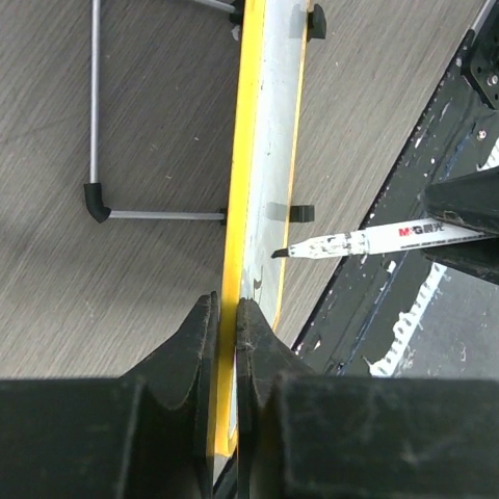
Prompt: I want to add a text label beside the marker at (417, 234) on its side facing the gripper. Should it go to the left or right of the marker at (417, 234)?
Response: Left.

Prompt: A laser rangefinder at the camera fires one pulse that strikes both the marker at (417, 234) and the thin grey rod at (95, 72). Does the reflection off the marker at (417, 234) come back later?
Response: No.

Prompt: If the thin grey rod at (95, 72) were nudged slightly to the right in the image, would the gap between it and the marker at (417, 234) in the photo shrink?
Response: Yes.

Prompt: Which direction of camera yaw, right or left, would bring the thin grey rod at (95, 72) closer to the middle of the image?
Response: Left.

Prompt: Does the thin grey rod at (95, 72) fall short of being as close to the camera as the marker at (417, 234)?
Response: Yes.

